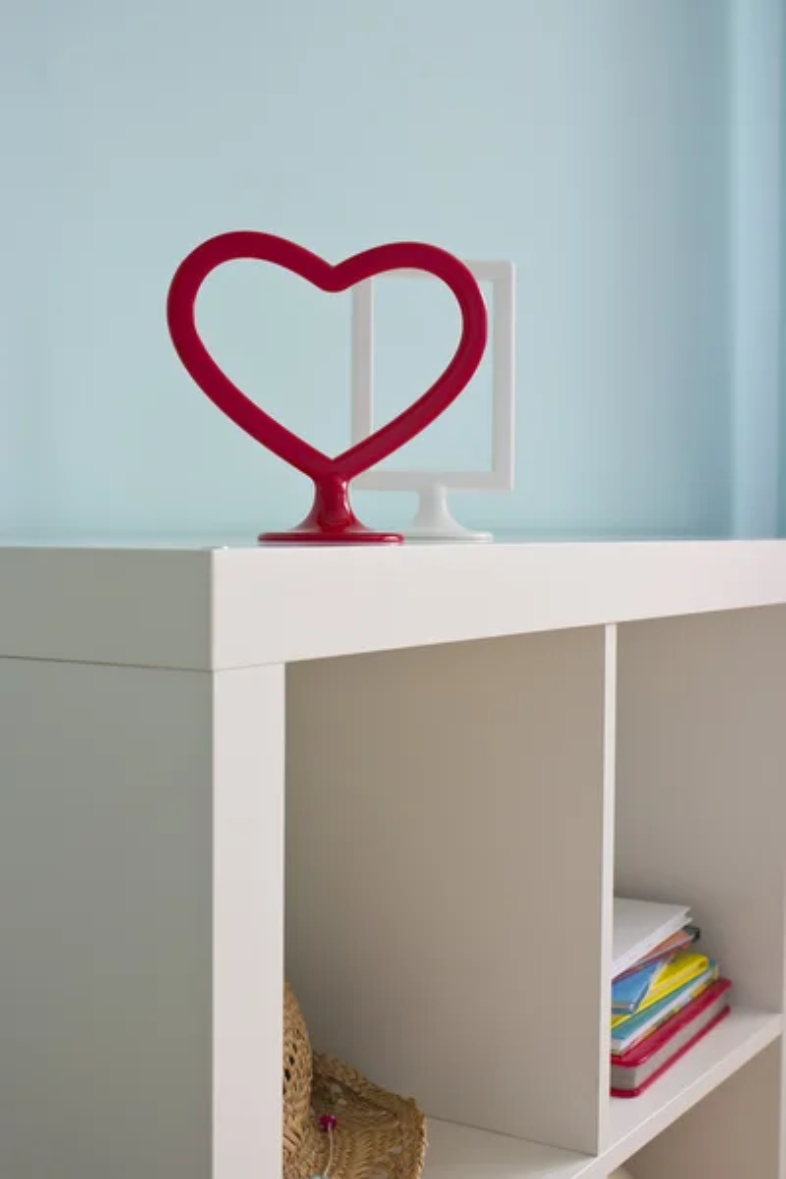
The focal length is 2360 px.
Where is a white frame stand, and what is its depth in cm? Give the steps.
Pixel: (502, 411)
Edge pixels: (437, 539), (466, 262)
Span in pixels = sqrt((466 - 437)^2 + (539 - 262)^2) = 279 px
Physical span: about 18.3 cm
Depth = focal length * physical span / span in pixels = 2360 * 18.3 / 279 = 154.8 cm
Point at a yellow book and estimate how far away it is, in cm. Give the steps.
Pixel: (669, 981)
Edge pixels: (612, 1026), (704, 954)
Span in pixels = sqrt((704 - 612)^2 + (1026 - 954)^2) = 117 px
Physical span: about 8.9 cm
Depth = focal length * physical span / span in pixels = 2360 * 8.9 / 117 = 179.5 cm
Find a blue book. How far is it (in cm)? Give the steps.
Pixel: (659, 1012)
Edge pixels: (612, 1048), (718, 969)
Span in pixels = sqrt((718 - 612)^2 + (1048 - 969)^2) = 132 px
Physical span: about 9.4 cm
Depth = focal length * physical span / span in pixels = 2360 * 9.4 / 132 = 168.1 cm
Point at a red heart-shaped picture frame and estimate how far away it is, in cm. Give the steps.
Pixel: (278, 435)
Edge pixels: (250, 230), (399, 537)
Span in pixels = sqrt((399 - 250)^2 + (537 - 230)^2) = 341 px
Physical span: about 19.0 cm
Depth = focal length * physical span / span in pixels = 2360 * 19.0 / 341 = 131.5 cm
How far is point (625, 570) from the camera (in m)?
1.481
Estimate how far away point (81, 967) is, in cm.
116.9
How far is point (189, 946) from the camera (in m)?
1.140
